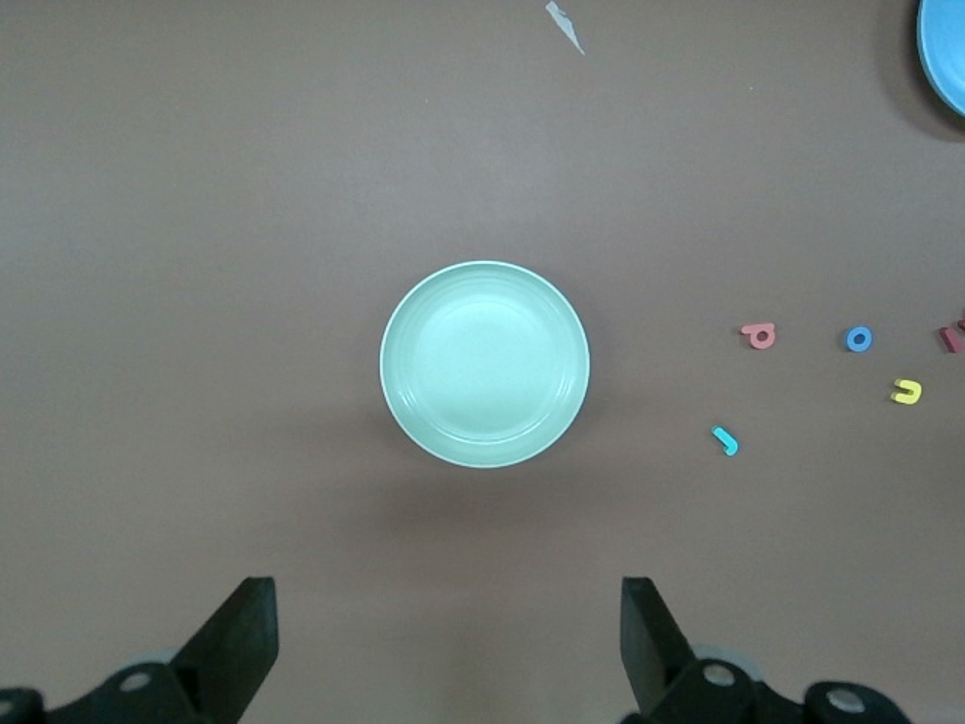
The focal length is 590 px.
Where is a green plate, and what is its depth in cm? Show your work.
Pixel: (484, 365)
Edge pixels: (380, 364), (588, 364)
Size in pixels = 588 - 380 = 208 px
Real size ≈ 19.7 cm
Depth = focal length · real size / size in pixels = 590 · 19.7 / 208 = 55.9 cm
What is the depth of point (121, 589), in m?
0.61
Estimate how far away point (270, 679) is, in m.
0.63
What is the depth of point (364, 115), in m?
0.54
